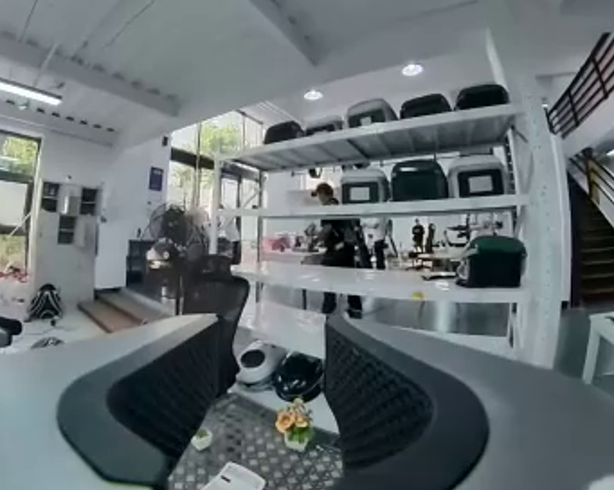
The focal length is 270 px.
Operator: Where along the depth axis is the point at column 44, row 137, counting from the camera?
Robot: 273.1 cm
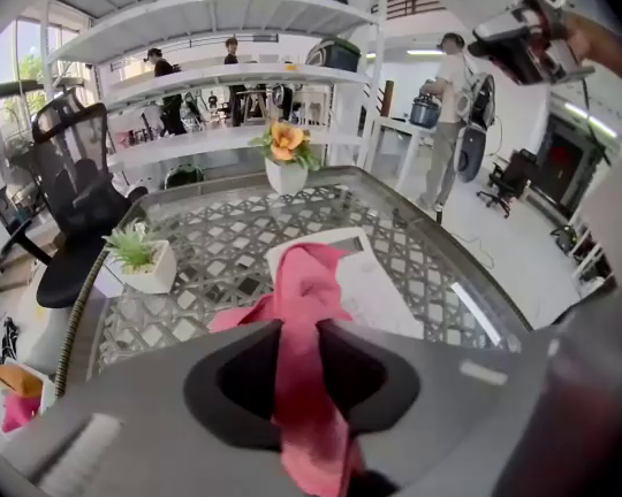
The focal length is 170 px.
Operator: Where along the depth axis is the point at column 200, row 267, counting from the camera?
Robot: 21.5 cm
